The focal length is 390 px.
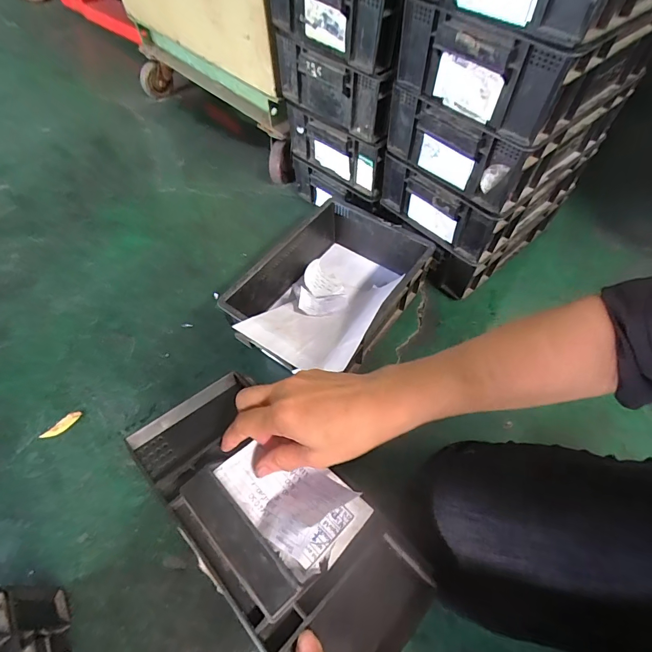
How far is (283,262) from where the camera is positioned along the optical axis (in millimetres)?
759

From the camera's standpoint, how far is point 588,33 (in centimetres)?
41.1

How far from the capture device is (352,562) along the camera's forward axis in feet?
0.89

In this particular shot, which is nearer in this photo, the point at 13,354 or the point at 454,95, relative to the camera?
the point at 454,95

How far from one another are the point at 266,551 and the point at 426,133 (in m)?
0.60

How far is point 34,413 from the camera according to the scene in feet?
2.29

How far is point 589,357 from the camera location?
282 mm

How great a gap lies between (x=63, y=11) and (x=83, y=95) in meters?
0.93

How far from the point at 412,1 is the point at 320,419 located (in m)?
0.56

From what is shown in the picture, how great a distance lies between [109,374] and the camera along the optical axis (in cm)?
73.4

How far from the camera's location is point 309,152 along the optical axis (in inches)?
33.23

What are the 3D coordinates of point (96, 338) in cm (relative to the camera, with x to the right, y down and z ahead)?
(-46.3, 2.5, 77.9)

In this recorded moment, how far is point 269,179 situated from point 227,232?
0.21 m

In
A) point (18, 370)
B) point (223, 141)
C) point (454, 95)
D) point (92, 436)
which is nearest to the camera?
point (454, 95)

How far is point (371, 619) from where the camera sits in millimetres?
254

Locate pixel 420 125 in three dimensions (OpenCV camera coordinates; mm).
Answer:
(145, -308, 591)

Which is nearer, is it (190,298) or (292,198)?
(190,298)

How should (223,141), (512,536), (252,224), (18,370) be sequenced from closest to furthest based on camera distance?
(512,536)
(18,370)
(252,224)
(223,141)

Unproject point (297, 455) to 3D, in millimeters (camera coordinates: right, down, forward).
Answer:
(-21, 92, 276)

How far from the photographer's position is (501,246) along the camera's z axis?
0.72 metres

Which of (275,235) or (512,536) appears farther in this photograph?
(275,235)

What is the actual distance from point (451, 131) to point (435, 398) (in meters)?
0.46

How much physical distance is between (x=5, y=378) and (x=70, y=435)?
19.6 cm
